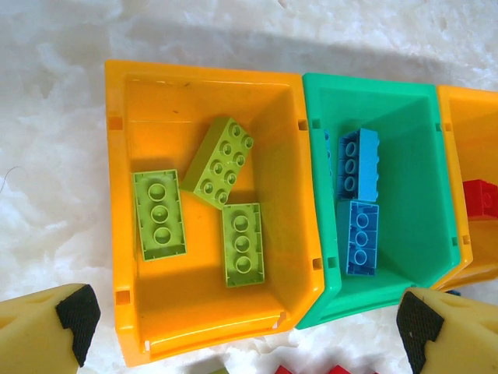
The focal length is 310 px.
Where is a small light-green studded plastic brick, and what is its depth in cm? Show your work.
Pixel: (212, 174)
Opposite edges: (201, 198), (238, 123)
Size in pixels = √((238 − 201)² + (198 − 123)²) = 84 px
Actual size ≈ 6.2 cm
Distance from the camera = focal length × actual size / size in pixels = 310 × 6.2 / 84 = 22.9 cm
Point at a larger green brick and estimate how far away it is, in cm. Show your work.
Pixel: (244, 266)
Opposite edges: (240, 204), (245, 284)
Size in pixels = √((245 − 240)² + (284 − 204)²) = 80 px
Actual size ≈ 6.3 cm
Distance from the camera = focal length × actual size / size in pixels = 310 × 6.3 / 80 = 24.4 cm
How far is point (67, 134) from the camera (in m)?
0.221
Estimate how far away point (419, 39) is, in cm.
35.3
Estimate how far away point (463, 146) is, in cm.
32.7
